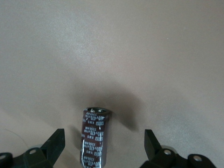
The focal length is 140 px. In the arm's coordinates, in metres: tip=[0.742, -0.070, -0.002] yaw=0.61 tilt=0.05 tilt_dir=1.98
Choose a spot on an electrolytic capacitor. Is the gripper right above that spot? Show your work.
Electrolytic capacitor: pixel (93, 136)
Spot straight below the gripper: (104, 137)
Gap right in the picture ≈ -0.009 m
Gap up in the picture ≈ 0.010 m
Picture right, in the arm's axes = (cos(yaw), sin(yaw)) = (cos(0.61), sin(0.61)) = (0.820, 0.573)
Picture up, in the arm's axes = (-sin(yaw), cos(yaw)) = (-0.573, 0.820)
Move = gap right × picture right + gap up × picture up = -0.009 × (0.820, 0.573) + 0.010 × (-0.573, 0.820) = (-0.013, 0.003) m
Goal = tip + move = (0.742, -0.070) + (-0.013, 0.003) = (0.729, -0.067) m
Distance to move = √((-0.013)² + 0.003²) = 0.013 m
Lined up (within 0.02 m)? 0.013 < 0.02, so yes
